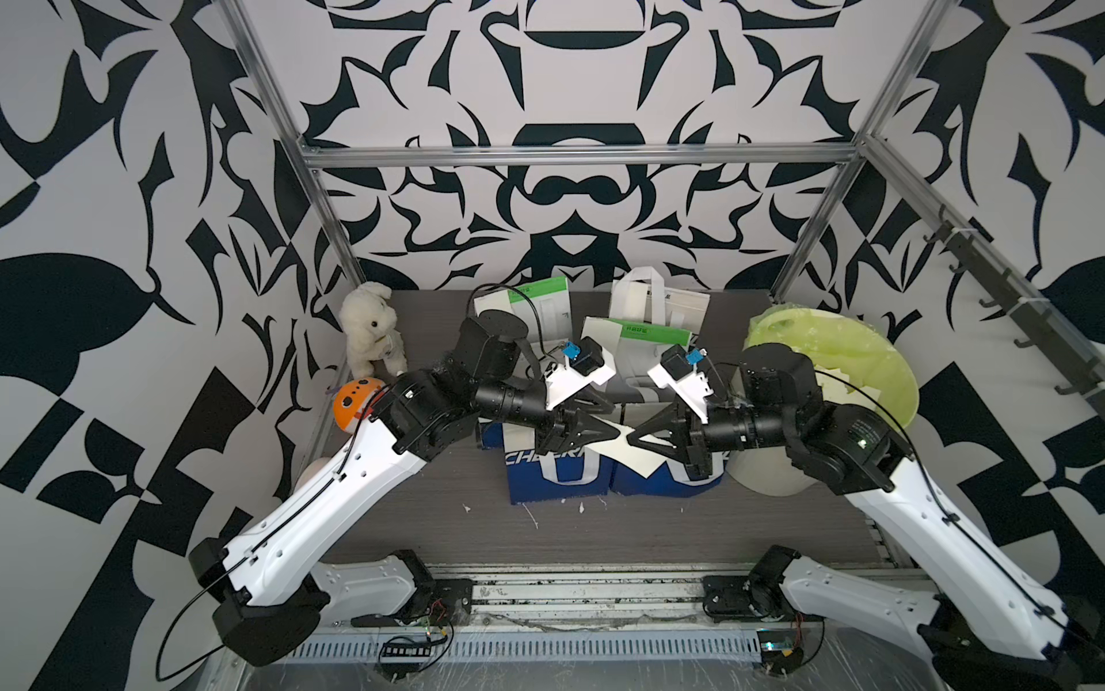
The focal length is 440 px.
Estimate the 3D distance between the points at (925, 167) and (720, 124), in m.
0.38
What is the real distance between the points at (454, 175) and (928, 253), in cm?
96.6
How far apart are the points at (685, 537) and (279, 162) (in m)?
1.11
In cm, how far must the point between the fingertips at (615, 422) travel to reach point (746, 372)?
17.3
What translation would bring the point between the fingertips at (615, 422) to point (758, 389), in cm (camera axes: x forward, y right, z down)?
-9.4, 14.1, -5.4
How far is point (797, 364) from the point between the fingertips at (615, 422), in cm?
22.3
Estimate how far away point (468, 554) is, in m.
0.81
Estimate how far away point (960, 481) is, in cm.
71.8
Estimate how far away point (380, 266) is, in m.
1.22
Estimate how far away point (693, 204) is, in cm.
108.4
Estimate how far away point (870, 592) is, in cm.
54.3
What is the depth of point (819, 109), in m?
0.91
